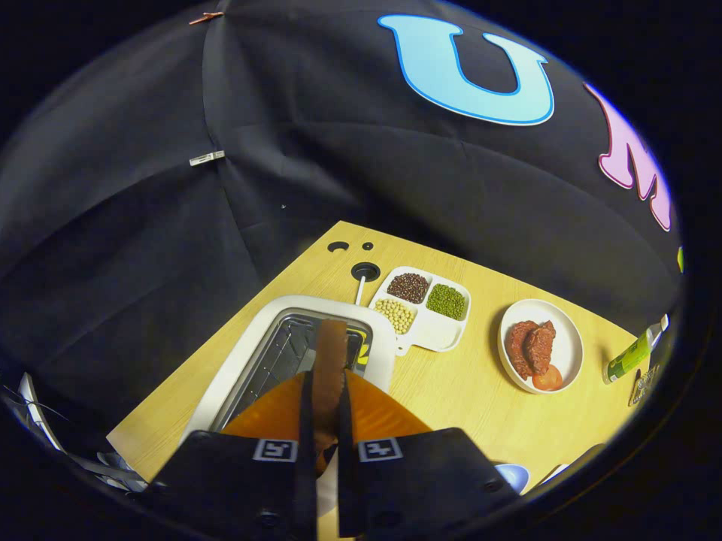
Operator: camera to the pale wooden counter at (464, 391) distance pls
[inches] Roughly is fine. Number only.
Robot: 11
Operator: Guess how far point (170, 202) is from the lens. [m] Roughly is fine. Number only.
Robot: 0.49
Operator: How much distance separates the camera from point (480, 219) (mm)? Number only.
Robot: 469
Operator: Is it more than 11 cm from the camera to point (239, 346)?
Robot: yes
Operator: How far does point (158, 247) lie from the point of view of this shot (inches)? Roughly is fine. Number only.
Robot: 20
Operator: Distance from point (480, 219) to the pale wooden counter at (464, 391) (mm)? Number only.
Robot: 378
